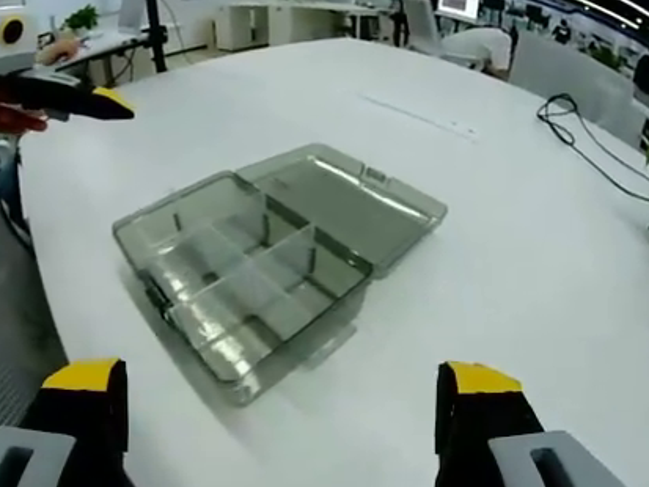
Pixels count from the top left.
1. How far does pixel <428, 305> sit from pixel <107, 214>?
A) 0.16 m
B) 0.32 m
B
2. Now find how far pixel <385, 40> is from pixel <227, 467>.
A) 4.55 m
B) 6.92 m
A
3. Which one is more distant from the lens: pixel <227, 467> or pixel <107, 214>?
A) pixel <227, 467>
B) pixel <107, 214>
B
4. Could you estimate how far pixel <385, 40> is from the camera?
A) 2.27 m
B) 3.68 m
B
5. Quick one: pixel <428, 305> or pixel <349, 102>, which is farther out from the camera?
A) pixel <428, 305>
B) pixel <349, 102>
B
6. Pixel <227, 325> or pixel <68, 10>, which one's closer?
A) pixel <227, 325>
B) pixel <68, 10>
A
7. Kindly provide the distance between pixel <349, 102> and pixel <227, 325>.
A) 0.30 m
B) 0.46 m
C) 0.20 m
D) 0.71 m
B
